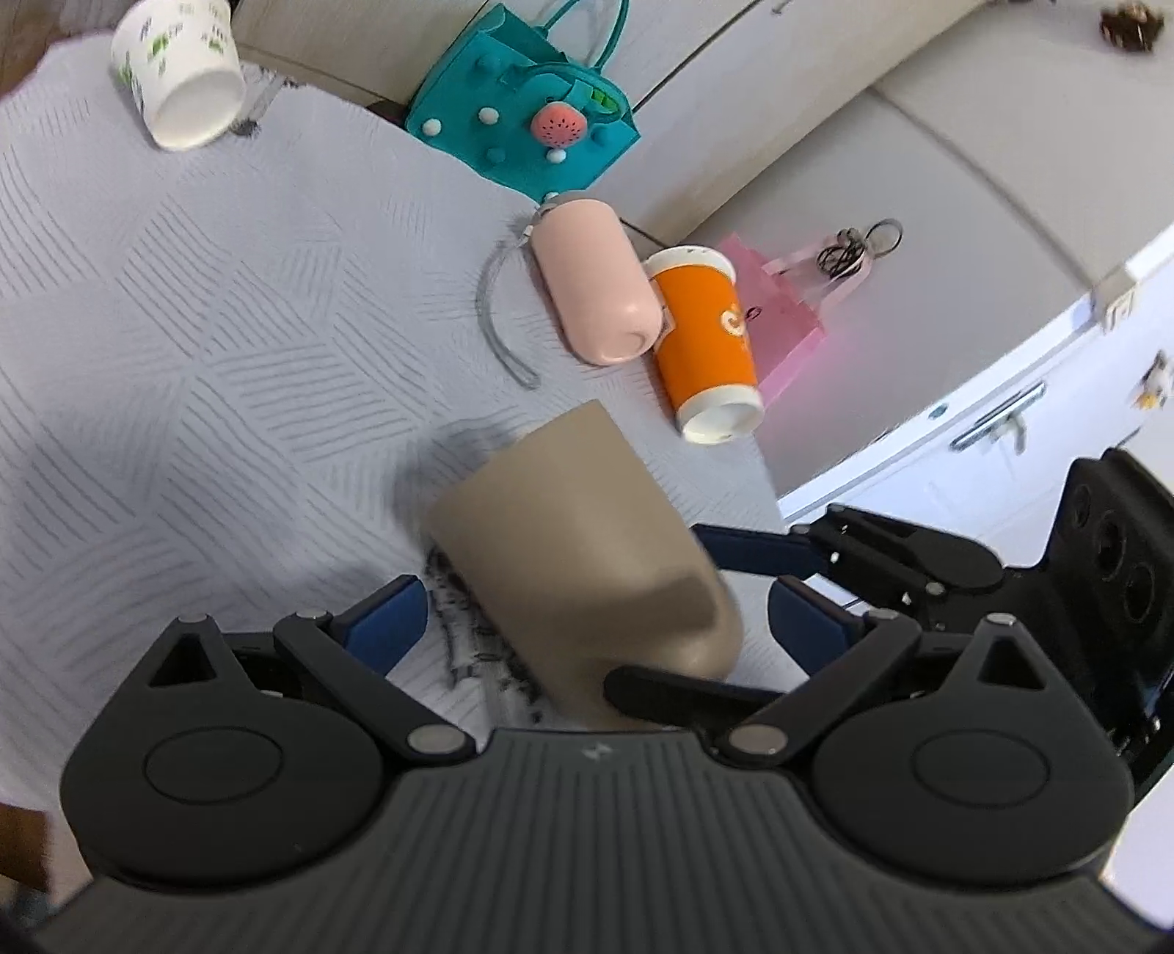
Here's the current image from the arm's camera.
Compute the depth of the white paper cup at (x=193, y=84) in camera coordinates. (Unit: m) 0.151 meters.
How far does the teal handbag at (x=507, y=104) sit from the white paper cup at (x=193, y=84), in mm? 561 millimeters.
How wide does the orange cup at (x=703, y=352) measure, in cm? 6.8 centimeters.
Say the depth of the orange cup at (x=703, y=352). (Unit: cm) 36.4 centimeters.
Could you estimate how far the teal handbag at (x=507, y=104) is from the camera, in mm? 620 millimeters.
